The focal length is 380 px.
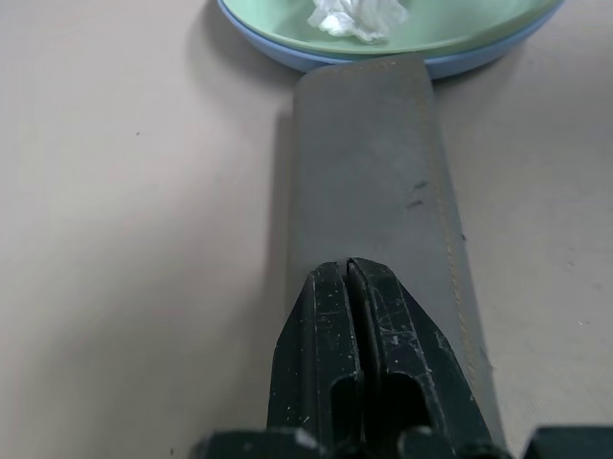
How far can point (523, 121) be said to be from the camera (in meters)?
0.139

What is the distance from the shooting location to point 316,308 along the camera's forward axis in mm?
71

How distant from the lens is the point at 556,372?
0.098 metres

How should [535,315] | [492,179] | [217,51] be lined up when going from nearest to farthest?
1. [535,315]
2. [492,179]
3. [217,51]

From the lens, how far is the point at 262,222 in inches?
5.32

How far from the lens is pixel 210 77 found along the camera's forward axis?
0.177 metres

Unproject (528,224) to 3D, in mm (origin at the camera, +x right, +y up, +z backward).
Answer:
(71, 2, -120)

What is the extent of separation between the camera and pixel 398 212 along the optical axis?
0.107 m

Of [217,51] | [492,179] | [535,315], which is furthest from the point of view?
[217,51]

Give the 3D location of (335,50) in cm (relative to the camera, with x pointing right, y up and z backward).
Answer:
(1.1, 6.9, -14.3)

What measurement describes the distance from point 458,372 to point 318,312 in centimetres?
2.5

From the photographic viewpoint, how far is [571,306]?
106 mm

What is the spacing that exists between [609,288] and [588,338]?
1.8cm

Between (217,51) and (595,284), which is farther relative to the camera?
(217,51)

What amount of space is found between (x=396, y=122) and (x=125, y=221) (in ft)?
0.343

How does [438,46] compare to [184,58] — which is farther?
[184,58]

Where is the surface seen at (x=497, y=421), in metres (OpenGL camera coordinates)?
(0.040, -0.040, -0.078)

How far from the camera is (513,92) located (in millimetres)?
147

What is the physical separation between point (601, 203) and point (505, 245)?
0.116ft

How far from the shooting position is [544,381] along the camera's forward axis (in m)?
0.097

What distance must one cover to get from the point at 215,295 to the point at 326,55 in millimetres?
101

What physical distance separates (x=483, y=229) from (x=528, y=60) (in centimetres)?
8.4

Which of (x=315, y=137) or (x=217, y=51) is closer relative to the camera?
(x=315, y=137)
